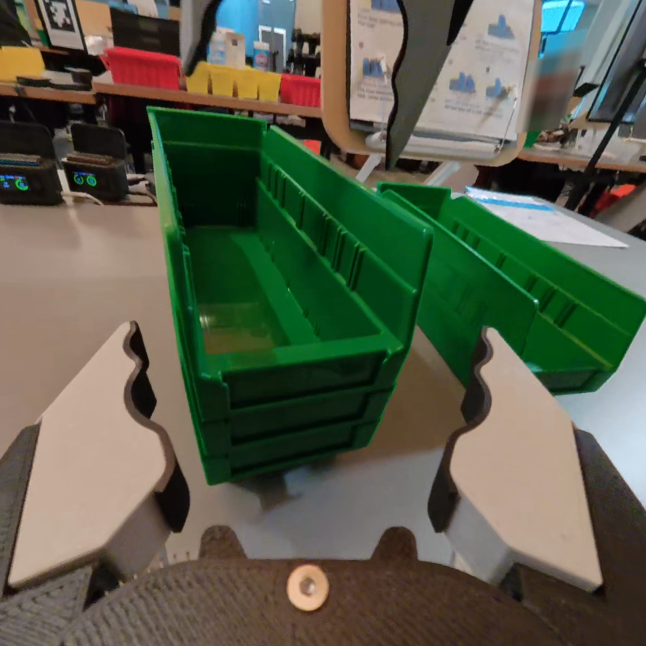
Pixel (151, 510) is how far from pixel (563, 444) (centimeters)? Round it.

9cm

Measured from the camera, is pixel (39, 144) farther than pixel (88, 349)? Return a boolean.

True

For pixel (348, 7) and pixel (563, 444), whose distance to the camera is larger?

Pixel (348, 7)

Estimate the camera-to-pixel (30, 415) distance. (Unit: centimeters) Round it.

22cm

